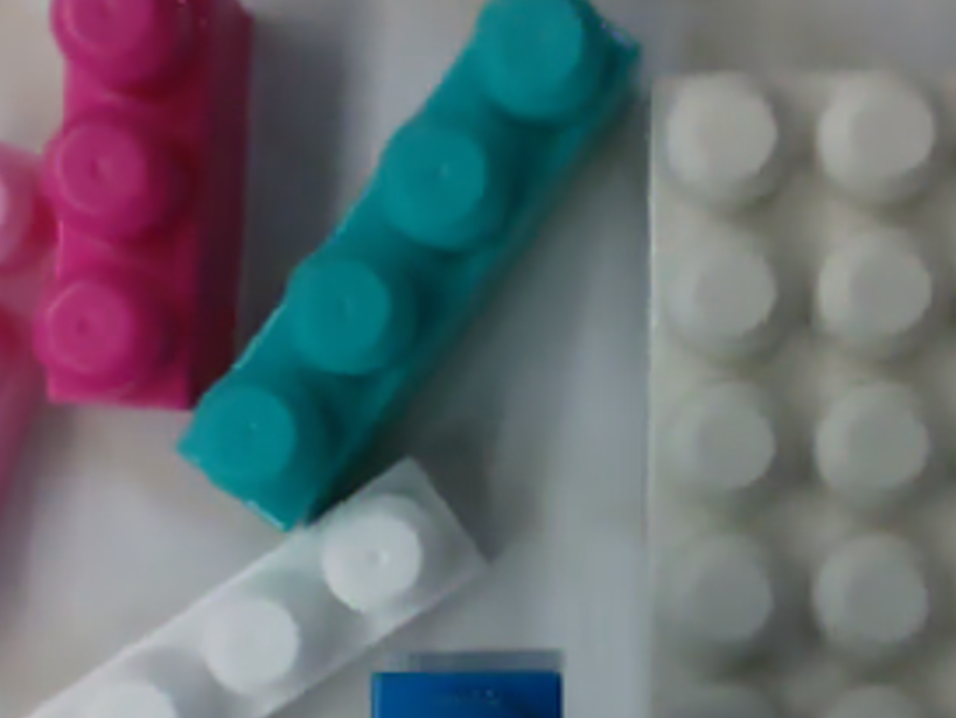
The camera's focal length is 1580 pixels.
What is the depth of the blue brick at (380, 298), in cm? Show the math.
Actual size: about 12.0 cm
Edges: (239, 496), (590, 7)
Apparent size = sqrt((590 - 239)^2 + (496 - 7)^2) = 602 px
Distance from the camera = focal length * actual size / apparent size = 1580 * 12.0 / 602 = 31.5 cm
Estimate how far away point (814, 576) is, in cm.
33.6
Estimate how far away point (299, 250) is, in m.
0.38
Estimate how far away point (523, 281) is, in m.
0.37
